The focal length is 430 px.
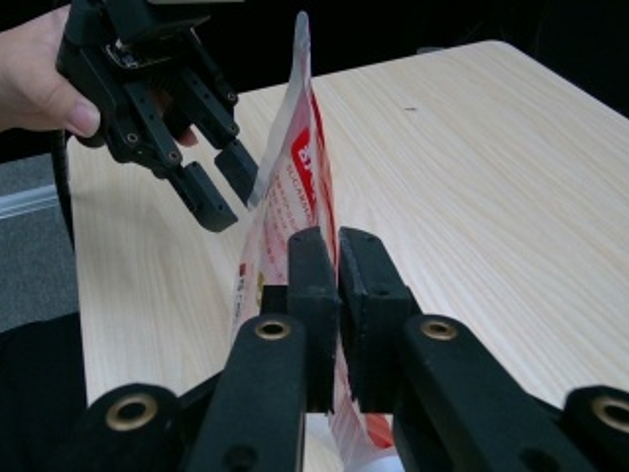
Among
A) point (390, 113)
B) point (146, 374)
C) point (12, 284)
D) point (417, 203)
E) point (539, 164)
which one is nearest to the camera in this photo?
point (146, 374)

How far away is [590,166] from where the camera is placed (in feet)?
1.452

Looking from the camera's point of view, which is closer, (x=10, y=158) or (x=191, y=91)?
(x=191, y=91)

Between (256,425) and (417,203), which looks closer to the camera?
(256,425)

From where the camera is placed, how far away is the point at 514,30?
1.405 meters

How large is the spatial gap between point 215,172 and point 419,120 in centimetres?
23.6

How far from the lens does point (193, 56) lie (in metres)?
0.256

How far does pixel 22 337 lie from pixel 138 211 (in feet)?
0.545

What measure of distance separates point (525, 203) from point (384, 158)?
0.140 m

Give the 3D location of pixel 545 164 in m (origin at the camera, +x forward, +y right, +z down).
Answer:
(0.443, 0.233, -0.073)

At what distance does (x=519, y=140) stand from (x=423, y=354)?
1.526 ft

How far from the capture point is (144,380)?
0.286m

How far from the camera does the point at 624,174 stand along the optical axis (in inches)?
17.19

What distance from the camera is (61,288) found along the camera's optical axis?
3.386 ft

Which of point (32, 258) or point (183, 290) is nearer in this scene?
point (183, 290)

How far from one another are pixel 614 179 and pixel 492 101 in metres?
0.159

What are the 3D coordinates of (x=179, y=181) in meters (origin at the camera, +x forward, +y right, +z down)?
(0.231, -0.074, -0.030)

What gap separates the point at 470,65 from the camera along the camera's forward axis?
56.8cm

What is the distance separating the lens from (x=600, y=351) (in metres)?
0.311

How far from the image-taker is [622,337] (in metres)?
0.320

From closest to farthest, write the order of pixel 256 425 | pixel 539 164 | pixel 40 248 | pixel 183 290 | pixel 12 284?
pixel 256 425, pixel 183 290, pixel 539 164, pixel 12 284, pixel 40 248

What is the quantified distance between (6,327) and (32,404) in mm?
787

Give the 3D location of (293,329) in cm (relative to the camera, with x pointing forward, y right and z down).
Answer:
(7.1, -0.4, 1.6)
